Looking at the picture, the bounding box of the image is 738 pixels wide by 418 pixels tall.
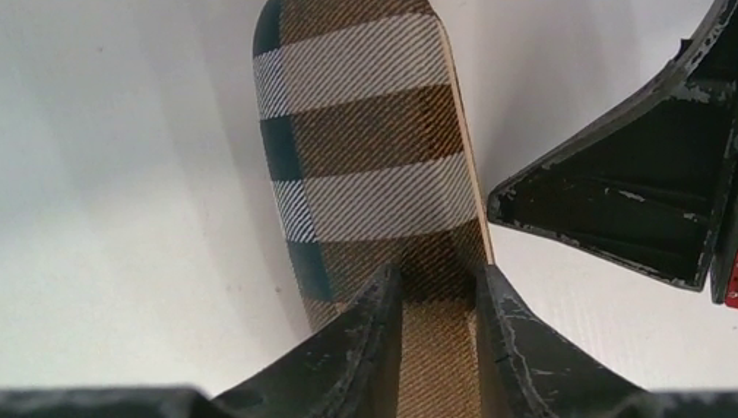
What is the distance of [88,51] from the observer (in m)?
0.19

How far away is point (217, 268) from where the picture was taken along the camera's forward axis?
0.669 ft

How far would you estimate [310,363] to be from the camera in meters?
0.09

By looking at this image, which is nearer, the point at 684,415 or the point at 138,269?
the point at 684,415

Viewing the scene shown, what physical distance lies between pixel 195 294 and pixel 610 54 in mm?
193

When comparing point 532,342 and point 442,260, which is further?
point 442,260

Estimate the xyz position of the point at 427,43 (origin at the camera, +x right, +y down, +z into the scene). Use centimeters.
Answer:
(1.3, -3.7, 13.9)

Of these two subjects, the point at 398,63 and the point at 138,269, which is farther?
the point at 138,269

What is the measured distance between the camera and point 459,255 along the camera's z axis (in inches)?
5.72

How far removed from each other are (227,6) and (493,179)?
0.371 ft

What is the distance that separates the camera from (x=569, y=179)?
21.1 cm

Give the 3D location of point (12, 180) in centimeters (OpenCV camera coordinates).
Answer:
(-9.5, -0.8, 18.1)

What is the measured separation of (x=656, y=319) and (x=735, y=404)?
0.929ft

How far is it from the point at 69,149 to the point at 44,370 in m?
0.06

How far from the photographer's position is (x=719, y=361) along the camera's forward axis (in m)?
0.31

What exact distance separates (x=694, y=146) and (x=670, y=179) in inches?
0.51

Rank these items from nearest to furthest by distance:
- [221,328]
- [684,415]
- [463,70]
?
[684,415]
[221,328]
[463,70]

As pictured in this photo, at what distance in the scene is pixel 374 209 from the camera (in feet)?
0.48

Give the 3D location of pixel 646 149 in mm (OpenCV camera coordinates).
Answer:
(89, -19, 193)

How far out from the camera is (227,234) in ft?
0.67

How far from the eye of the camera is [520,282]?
25.3cm

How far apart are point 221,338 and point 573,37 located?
17.9cm

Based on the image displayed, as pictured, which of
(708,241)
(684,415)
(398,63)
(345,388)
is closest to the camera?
(684,415)
